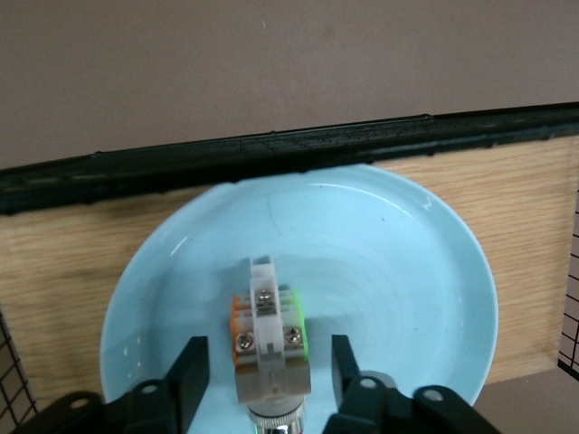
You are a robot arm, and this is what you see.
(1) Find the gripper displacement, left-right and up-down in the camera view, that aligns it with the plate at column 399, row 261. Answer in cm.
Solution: 6.5 centimetres right; 4.0 centimetres up
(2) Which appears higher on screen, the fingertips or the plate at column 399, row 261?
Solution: the plate at column 399, row 261
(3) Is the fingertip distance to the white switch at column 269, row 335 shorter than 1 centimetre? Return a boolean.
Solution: false
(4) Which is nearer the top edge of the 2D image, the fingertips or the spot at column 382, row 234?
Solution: the spot at column 382, row 234
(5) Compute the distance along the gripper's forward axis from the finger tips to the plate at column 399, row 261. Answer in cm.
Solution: about 1.9 centimetres
